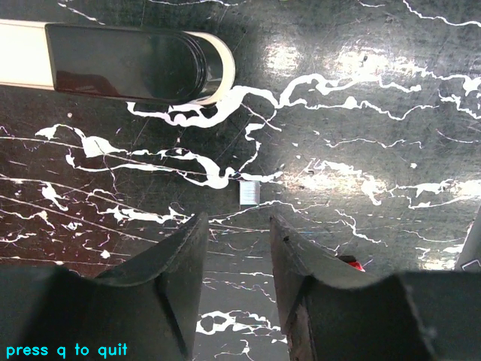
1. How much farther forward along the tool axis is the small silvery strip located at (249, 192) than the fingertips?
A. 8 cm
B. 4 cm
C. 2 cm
B
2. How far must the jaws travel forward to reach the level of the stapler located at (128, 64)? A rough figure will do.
2 cm
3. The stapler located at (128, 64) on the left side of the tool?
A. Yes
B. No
A
